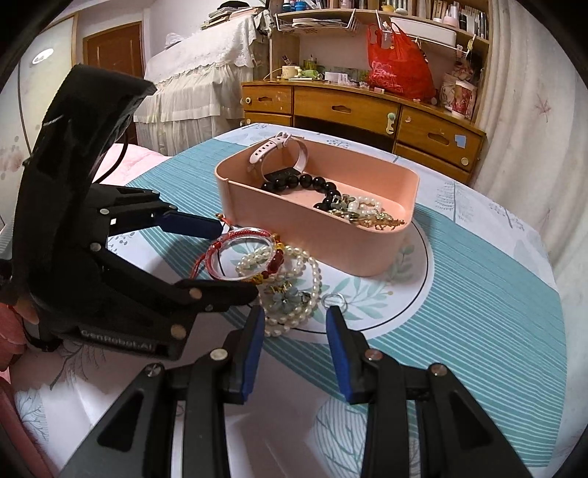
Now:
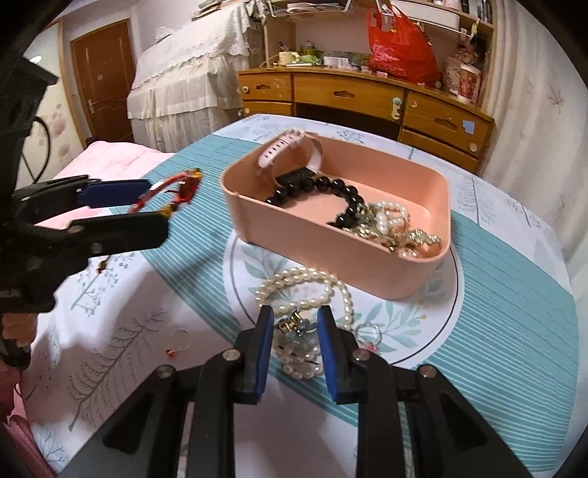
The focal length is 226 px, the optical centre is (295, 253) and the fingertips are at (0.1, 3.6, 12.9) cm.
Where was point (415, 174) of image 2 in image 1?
[390, 172]
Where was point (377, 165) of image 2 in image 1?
[357, 165]
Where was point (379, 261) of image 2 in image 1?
[348, 241]
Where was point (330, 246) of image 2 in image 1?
[306, 226]
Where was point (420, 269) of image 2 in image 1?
[389, 251]
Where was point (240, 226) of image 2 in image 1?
[229, 207]
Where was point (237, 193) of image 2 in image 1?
[227, 179]
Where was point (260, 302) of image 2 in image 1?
[241, 271]
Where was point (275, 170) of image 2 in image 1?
[264, 167]
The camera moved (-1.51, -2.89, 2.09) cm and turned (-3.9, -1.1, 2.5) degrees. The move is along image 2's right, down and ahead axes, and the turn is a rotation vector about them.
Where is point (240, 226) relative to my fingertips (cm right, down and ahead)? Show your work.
In image 1: (229, 207)
Lens distortion: small
Without the rotation = (229, 207) rotated by (3.9, 1.1, -2.5) degrees = (230, 194)
Parallax in y = 194 − 226 = -32 px
Pixels from centre = 194 − 253 = -59 px
Depth = (focal length × move down − pixels from centre × move ahead) / parallax = (226 × (-2.89) − (-59) × 2.09) / (-32) = (-653.14 − (-123.31)) / (-32) = -529.83 / (-32) = 16.6 cm
Right of the camera = (x − centre x) × depth / focal length = (240 − 295) × 16.6 / 226 = -4.0 cm
Down from the camera = (y − centre y) × depth / focal length = (226 − 253) × 16.6 / 226 = -2.0 cm
Offset = (right, down, depth) − fingertips = (-4.0, -2.0, 16.6) − (0.1, 3.6, 12.9) = (-4.1, -5.6, 3.7) cm
Is that point where the fingertips would close? no
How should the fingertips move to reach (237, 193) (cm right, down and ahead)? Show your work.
In image 1: (227, 179)
Lens distortion: too large to triangulate
Depth ≈ 14.8 cm
Right of the camera ≈ -4.0 cm
Down from the camera ≈ -4.1 cm
Offset = (right, down, depth) − fingertips = (-4.0, -4.1, 14.8) − (0.1, 3.6, 12.9) = (-4.1, -7.7, 1.9) cm
Is that point where the fingertips would close? no
